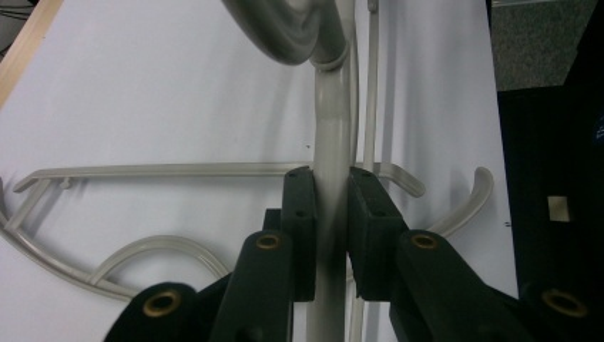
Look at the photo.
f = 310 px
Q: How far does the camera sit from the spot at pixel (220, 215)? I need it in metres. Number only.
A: 0.235
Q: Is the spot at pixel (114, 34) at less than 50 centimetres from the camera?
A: Yes.
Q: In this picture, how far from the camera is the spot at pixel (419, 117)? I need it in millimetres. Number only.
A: 229
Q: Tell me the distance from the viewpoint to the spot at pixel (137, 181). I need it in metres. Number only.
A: 0.267
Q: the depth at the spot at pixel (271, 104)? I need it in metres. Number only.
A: 0.266
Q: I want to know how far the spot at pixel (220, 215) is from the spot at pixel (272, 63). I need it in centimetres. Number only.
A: 14.6
